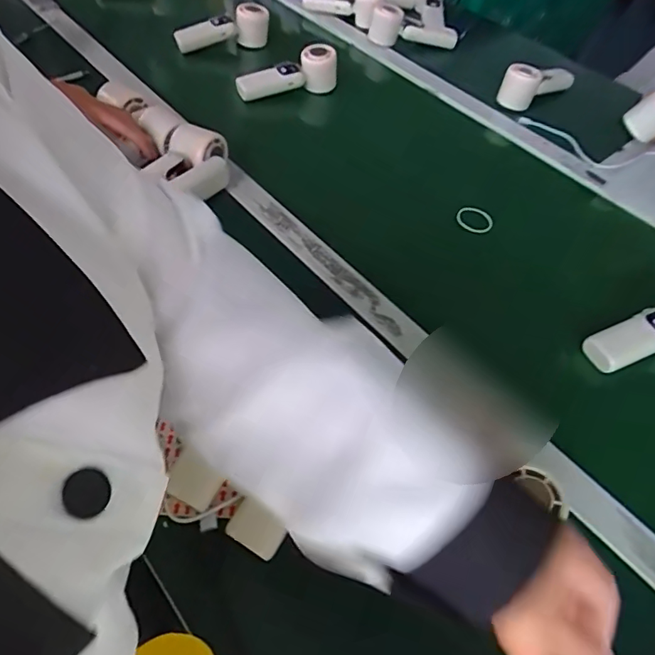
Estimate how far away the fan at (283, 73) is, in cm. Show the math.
Edge pixels: (235, 79), (336, 68)
True span ≈ 16.4 cm
Span in the image = sqrt((336 - 235)^2 + (79 - 68)^2) = 102 px
Focal length ≈ 490 px
Depth = focal length * true span / span in the image = 490 * 16.4 / 102 = 78.8 cm
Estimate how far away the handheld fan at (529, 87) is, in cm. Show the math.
Edge pixels: (503, 75), (572, 85)
True span ≈ 12.1 cm
Span in the image = sqrt((572 - 503)^2 + (85 - 75)^2) = 70 px
Depth = focal length * true span / span in the image = 490 * 12.1 / 70 = 84.7 cm
